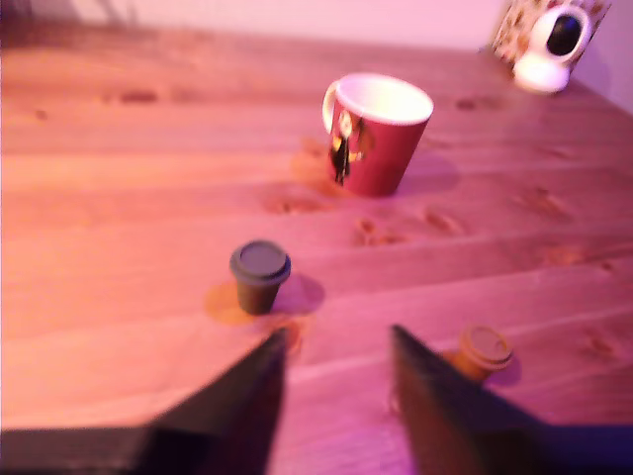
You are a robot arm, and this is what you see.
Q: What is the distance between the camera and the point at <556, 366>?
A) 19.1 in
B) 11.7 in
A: B)
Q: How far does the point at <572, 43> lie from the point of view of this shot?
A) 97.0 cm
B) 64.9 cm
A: B)
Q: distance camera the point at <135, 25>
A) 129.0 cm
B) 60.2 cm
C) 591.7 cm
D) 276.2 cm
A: B)
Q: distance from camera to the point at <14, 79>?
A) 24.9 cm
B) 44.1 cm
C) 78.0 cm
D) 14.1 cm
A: B)
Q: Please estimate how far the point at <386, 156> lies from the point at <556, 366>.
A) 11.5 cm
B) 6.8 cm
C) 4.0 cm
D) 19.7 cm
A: D)
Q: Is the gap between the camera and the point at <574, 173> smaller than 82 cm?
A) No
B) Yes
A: B)
